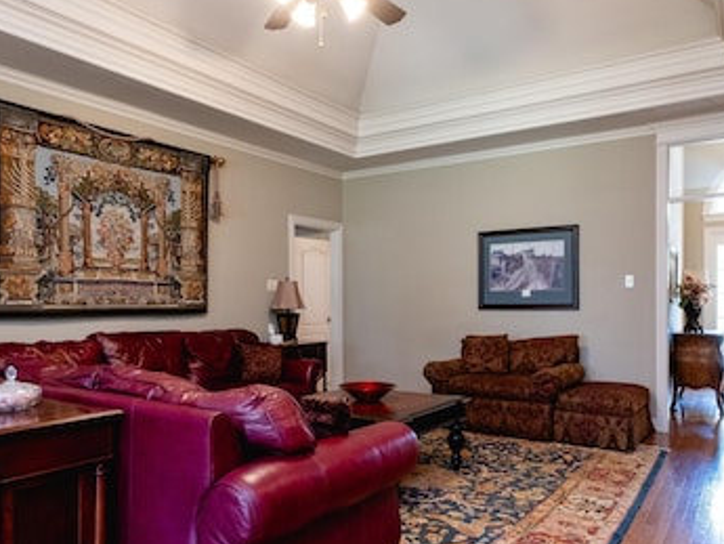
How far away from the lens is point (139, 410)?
200cm

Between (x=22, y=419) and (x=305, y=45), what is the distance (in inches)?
168

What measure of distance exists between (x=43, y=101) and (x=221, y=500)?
374 centimetres

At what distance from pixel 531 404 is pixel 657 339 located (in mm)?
1373

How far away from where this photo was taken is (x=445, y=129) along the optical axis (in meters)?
6.07

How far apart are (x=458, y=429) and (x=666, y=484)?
1.37 meters

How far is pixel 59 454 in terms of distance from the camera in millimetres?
1862

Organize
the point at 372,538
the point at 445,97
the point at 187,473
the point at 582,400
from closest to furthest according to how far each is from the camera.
the point at 187,473 < the point at 372,538 < the point at 582,400 < the point at 445,97

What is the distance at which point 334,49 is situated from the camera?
5.49m

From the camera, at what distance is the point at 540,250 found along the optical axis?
236 inches

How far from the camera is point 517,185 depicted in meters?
6.21

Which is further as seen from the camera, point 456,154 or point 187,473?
point 456,154

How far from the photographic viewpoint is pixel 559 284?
19.3 feet

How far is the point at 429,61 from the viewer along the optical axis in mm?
5728

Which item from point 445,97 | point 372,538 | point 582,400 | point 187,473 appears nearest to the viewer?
point 187,473

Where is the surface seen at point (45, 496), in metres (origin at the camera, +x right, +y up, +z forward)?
(-1.03, -0.73, 1.87)

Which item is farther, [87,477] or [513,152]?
[513,152]

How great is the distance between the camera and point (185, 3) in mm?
4386

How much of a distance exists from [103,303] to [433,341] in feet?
11.7

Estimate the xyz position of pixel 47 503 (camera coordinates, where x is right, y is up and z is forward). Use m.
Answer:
(-1.03, -0.75, 1.88)

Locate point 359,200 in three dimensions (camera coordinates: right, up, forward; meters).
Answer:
(-0.03, 0.87, 7.25)

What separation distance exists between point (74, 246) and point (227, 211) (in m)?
1.68

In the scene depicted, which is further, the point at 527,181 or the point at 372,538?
the point at 527,181
